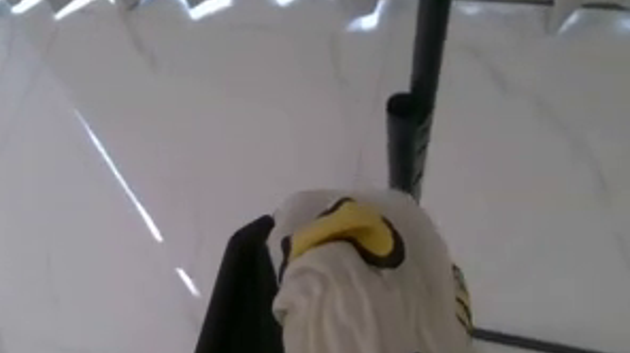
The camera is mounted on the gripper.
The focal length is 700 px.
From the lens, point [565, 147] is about 138 centimetres away.
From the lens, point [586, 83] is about 144 centimetres away.
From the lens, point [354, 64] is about 152 centimetres away.
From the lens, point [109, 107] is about 152 centimetres away.
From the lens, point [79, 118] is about 152 centimetres away.
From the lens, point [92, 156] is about 146 centimetres away.
